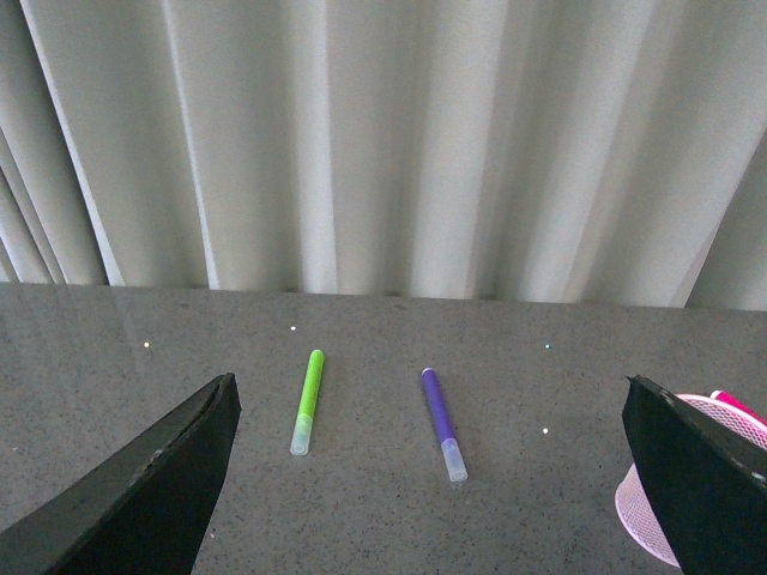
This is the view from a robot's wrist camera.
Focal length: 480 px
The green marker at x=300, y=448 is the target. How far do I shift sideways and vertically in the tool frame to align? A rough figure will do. The gripper should go 8 cm to the left and 27 cm down.
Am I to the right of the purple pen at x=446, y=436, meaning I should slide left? No.
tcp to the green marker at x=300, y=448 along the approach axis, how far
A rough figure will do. Something like 23 cm.
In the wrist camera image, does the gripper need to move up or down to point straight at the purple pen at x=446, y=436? Down.
